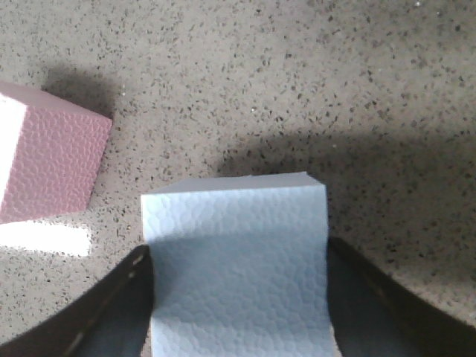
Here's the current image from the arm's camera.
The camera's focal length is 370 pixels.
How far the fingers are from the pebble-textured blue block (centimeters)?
1.5 cm
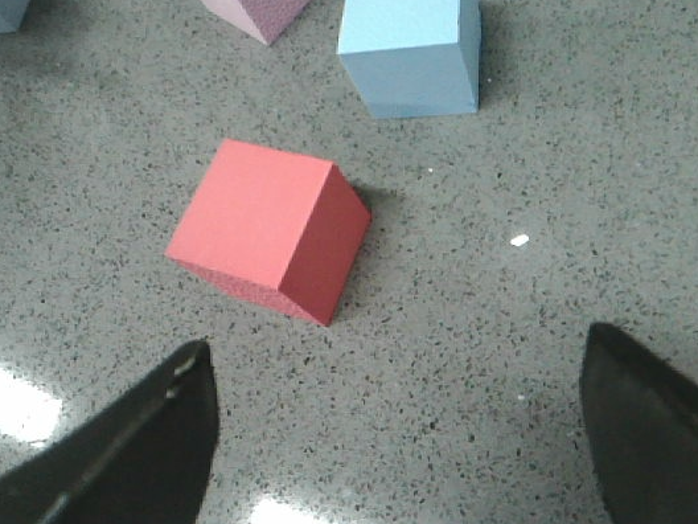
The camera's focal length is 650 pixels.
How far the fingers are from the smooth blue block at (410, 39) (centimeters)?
21.6 cm
